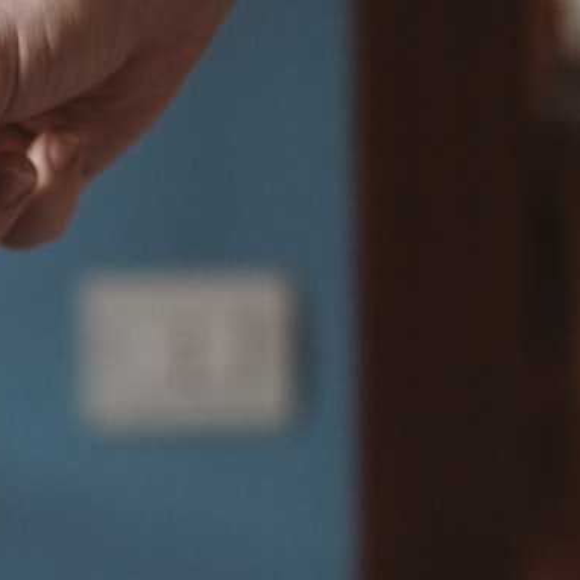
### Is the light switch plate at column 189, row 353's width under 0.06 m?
no

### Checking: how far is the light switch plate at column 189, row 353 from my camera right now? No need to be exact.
1.39 m

